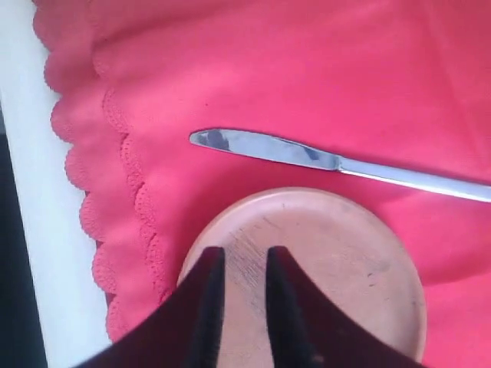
how far ahead of the gripper tips is the metal table knife at 268,149 along its axis Answer: 144 mm more.
How far apart sideways are the gripper tips and the metal table knife at 268,149, and in what direction? Answer: It comes to 17 mm right.
The round brown plate at 345,268 is on the left or the right of the end effector? Answer: From what I can see, right.
Compute the displacement from the fingertips to the red cloth at 308,61 in the end-effector frame. Answer: 46 mm right, 51 mm up and 176 mm forward, relative to the hand.
